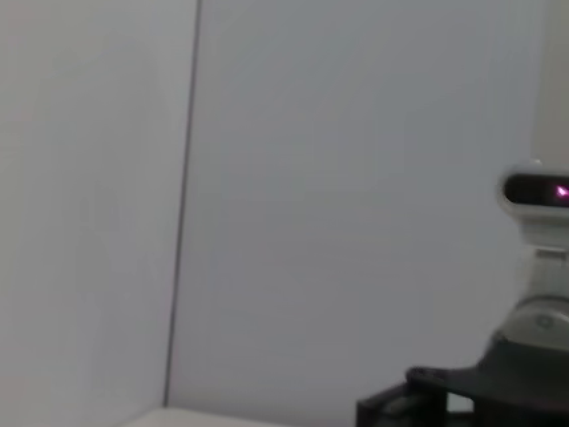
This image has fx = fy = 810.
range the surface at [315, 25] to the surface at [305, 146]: 14.2 cm
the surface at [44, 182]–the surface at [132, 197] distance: 16.4 cm
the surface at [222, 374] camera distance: 95.7 cm
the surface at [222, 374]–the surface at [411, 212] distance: 29.2 cm
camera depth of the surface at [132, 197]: 85.1 cm
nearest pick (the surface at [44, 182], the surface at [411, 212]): the surface at [44, 182]
